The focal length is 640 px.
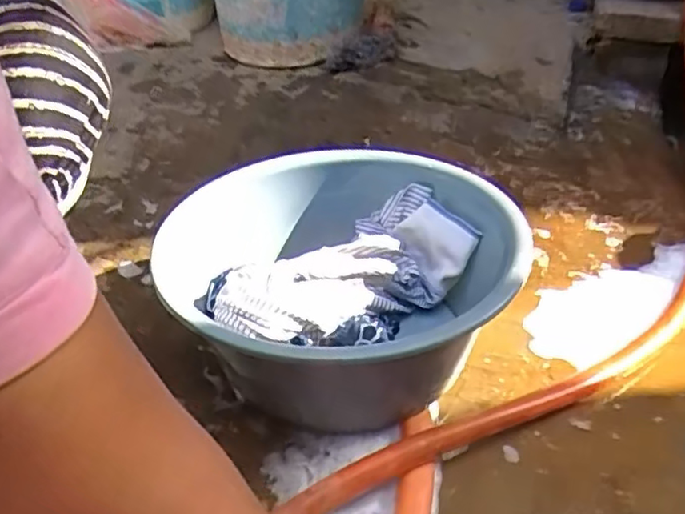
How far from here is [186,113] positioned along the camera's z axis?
3.598 feet

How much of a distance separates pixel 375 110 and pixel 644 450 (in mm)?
670

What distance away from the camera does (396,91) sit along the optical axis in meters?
1.10

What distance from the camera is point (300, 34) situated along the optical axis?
1121mm

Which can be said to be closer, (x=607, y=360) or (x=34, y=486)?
(x=34, y=486)

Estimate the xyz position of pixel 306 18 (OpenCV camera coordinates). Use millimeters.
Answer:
(-62, -411, 1102)

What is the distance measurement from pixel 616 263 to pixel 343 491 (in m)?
0.53

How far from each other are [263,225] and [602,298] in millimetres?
412

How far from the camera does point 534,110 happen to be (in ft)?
3.42

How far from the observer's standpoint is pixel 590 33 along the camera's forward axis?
120.3cm

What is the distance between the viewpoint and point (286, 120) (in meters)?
1.00

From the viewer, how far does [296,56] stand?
3.666ft

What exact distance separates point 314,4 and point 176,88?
292mm

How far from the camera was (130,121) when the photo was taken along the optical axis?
109.4cm

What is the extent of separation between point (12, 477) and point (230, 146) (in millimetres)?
855

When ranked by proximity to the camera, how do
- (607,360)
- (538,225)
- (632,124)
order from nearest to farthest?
(607,360) → (538,225) → (632,124)

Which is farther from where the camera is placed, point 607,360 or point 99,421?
point 607,360

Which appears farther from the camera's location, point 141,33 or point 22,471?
point 141,33

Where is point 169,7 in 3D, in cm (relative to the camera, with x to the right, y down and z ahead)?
(-35.2, -50.7, 128.2)

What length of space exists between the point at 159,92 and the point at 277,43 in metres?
0.23

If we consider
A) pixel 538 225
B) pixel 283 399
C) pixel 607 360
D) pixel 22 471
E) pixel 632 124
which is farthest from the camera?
pixel 632 124

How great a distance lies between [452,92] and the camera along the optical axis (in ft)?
3.50

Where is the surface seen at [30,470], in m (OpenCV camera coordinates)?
(-0.095, 0.065, 0.188)
